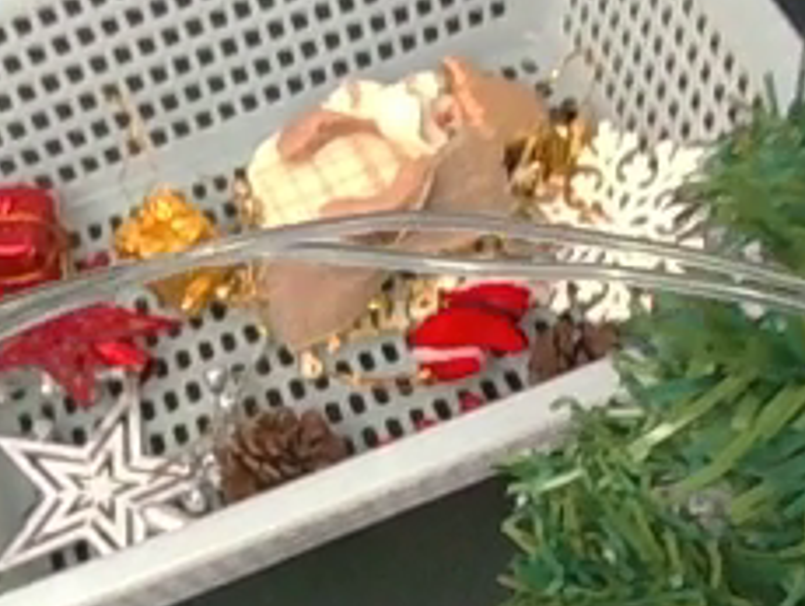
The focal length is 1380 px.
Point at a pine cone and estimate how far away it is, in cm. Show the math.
Position in the image: (281, 446)
Endpoints: (223, 466), (331, 425)
Apparent span = sqrt((331 - 223)^2 + (466 - 425)^2) = 116 px
Real span: about 4.0 cm
Depth = focal length * real span / apparent span = 1380 * 4.0 / 116 = 47.6 cm
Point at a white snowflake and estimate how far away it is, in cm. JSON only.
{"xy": [631, 183], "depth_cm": 51.7}
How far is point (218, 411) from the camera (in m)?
0.522
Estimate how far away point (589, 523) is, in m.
0.264
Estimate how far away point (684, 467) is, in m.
0.197
